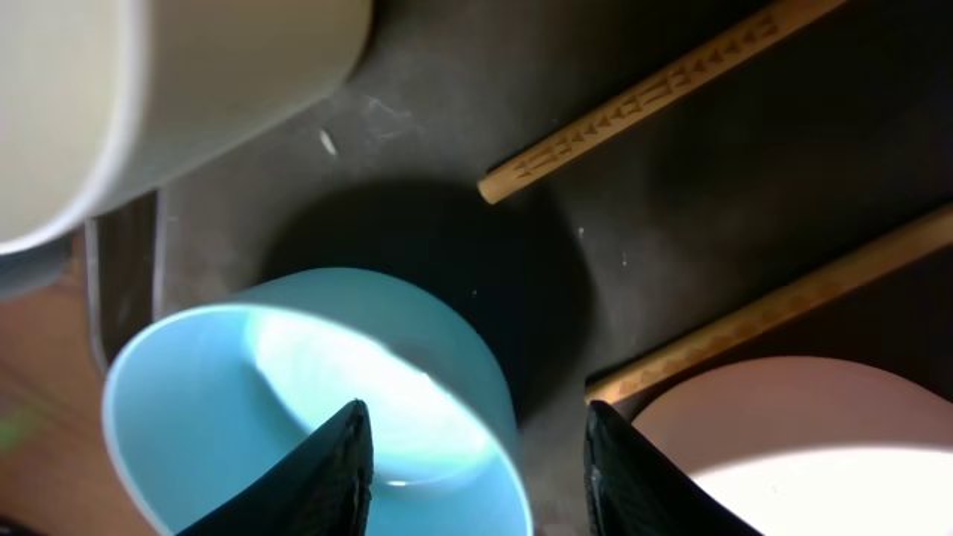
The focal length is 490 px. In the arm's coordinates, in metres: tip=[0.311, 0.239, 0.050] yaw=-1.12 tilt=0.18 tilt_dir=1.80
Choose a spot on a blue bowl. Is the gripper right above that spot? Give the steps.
Blue bowl: at (240, 371)
Spot straight below the gripper: (479, 410)
Offset right in the image: about -0.091 m
Offset up in the image: about -0.029 m (measured in the arm's xy plane; from this camera angle, the point appears above the landing spot)
Image right, in the arm's axes = (cos(yaw), sin(yaw)) = (cos(-1.12), sin(-1.12)) = (0.436, -0.900)
Image up, in the arm's axes = (-sin(yaw), cos(yaw)) = (0.900, 0.436)
Move = offset right * image right + offset up * image up = -0.091 * (0.436, -0.900) + (-0.029) * (0.900, 0.436) = (-0.066, 0.069) m
New position = tip + move = (0.311, 0.239) + (-0.066, 0.069) = (0.245, 0.308) m
Length of the move = sqrt((-0.066)^2 + 0.069^2) = 0.095 m
Lined up (within 0.02 m)? 0.095 >= 0.02, so no
